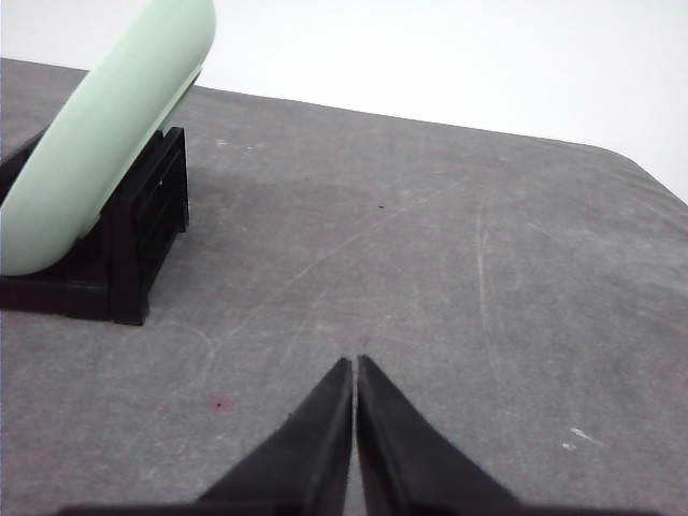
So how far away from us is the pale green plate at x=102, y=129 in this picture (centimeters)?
Roughly 20.2 cm from the viewpoint.
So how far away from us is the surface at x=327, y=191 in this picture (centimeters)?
Roughly 46.7 cm from the viewpoint.
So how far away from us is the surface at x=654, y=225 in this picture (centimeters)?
Roughly 51.8 cm from the viewpoint.
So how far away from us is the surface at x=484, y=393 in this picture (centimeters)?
Roughly 28.1 cm from the viewpoint.
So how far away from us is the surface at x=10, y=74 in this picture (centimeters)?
Roughly 60.0 cm from the viewpoint.
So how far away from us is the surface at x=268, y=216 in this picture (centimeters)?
Roughly 41.1 cm from the viewpoint.
